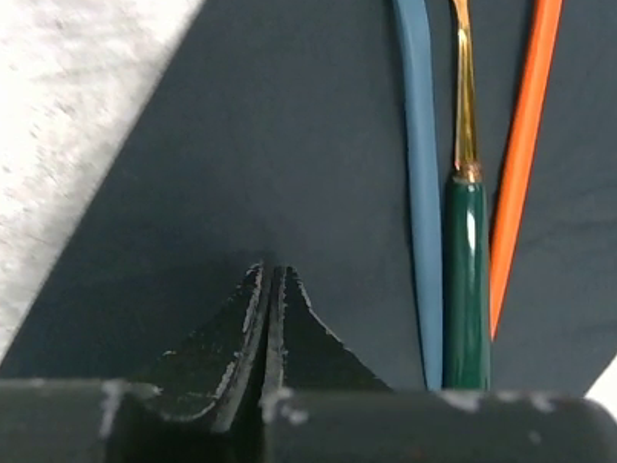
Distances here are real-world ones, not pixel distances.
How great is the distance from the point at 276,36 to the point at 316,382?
0.092 m

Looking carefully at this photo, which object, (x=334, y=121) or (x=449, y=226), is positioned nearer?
(x=334, y=121)

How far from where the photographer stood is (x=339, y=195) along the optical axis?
16.4cm

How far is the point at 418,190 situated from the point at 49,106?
96 mm

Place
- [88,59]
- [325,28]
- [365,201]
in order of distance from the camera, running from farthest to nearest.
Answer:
[365,201]
[325,28]
[88,59]

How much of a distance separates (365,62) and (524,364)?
0.129 m

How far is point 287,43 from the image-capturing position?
0.474ft

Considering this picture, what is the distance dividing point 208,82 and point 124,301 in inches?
2.22

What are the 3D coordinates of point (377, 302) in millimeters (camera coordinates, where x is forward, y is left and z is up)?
(181, -20, -21)

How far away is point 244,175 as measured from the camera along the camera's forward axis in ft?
0.493

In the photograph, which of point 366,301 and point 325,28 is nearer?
point 325,28

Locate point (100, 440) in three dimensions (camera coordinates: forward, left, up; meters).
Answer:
(0.033, 0.011, -0.011)

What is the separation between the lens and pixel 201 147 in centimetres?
14.3

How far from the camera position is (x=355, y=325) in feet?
0.589

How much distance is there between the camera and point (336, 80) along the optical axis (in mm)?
153

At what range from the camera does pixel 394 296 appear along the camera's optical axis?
0.182 meters

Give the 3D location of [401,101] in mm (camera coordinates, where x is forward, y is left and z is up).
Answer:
(163, -25, 35)

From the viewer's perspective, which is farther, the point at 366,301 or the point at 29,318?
the point at 366,301

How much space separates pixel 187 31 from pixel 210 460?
10.8 cm

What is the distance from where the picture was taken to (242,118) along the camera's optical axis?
145 millimetres

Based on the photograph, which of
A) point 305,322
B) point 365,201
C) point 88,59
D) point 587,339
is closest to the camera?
point 305,322

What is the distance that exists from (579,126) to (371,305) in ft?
0.298

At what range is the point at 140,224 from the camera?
0.142m
